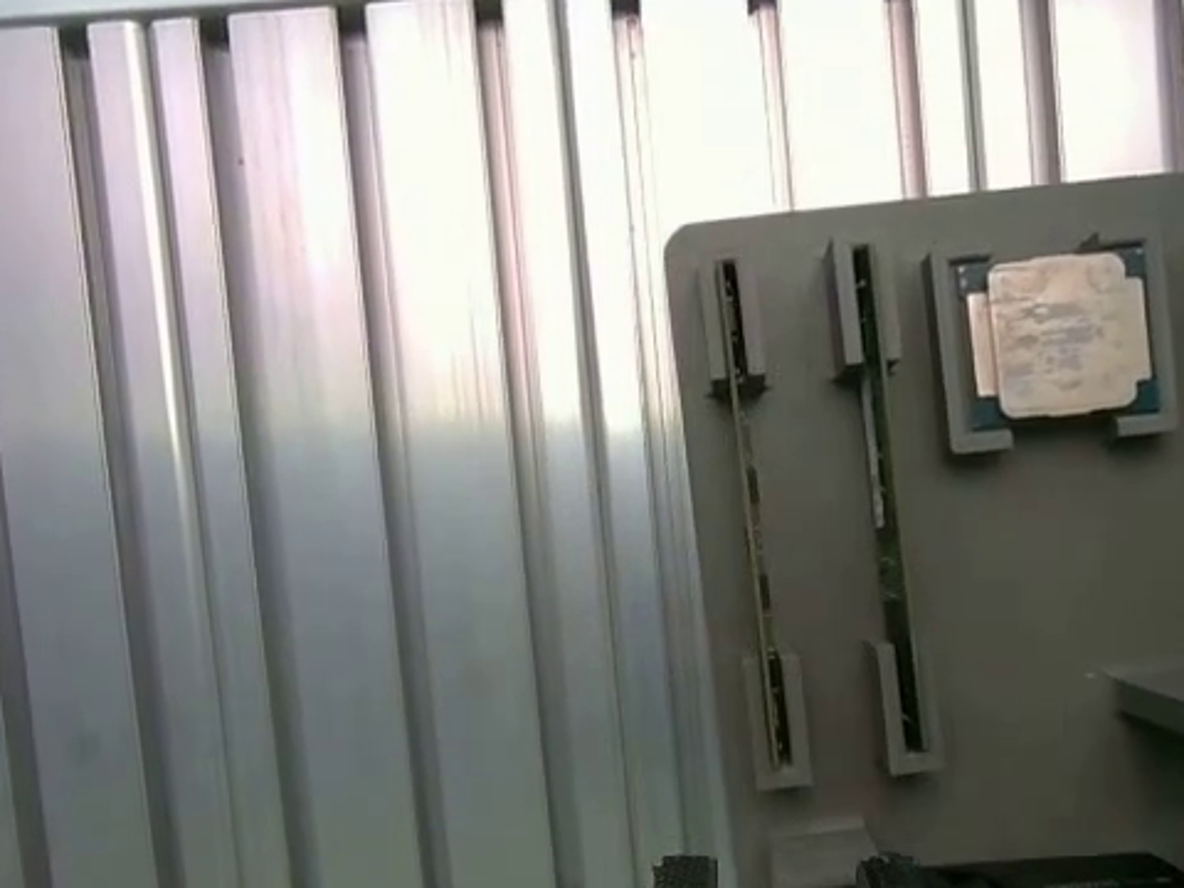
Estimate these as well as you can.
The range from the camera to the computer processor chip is twenty-seven centimetres.
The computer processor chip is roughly four centimetres across.
